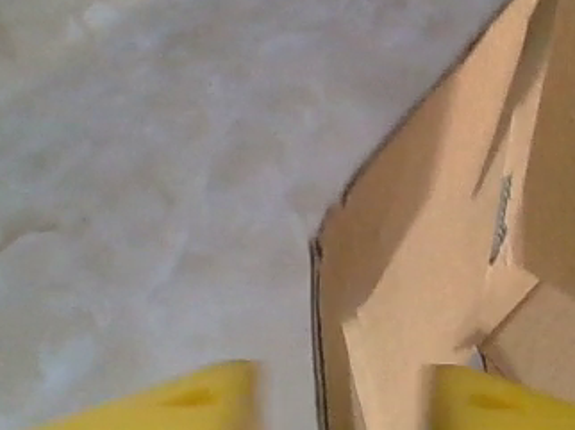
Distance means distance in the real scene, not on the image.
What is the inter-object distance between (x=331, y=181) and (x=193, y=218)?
2.13 inches

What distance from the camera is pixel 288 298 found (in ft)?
0.84

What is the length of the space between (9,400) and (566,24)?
218 millimetres

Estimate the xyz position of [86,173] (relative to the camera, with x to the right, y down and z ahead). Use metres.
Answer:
(-0.078, -0.016, 0.279)

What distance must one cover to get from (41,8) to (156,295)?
5.75 inches

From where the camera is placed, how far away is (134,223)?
270 mm

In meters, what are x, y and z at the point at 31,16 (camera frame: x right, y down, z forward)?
(-0.113, -0.088, 0.311)

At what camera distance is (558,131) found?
0.367 ft

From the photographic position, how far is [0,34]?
12.11 inches

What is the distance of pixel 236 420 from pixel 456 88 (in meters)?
0.05

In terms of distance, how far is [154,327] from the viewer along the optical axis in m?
0.26

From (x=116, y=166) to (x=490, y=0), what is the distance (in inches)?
6.95

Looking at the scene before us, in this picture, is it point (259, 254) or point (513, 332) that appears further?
point (259, 254)

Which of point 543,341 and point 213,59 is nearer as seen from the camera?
point 543,341

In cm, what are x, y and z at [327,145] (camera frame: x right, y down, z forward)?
(1.6, -2.8, 27.9)

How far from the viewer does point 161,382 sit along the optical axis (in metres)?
0.25

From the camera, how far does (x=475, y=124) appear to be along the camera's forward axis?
11.2cm

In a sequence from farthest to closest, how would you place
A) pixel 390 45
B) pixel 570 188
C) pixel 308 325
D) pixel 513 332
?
pixel 390 45, pixel 308 325, pixel 513 332, pixel 570 188

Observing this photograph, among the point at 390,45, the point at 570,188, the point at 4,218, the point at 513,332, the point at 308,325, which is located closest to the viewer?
the point at 570,188

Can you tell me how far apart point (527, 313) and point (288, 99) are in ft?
0.41

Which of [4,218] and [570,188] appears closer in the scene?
[570,188]

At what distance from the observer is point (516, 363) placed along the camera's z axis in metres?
0.23

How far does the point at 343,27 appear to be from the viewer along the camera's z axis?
0.30m
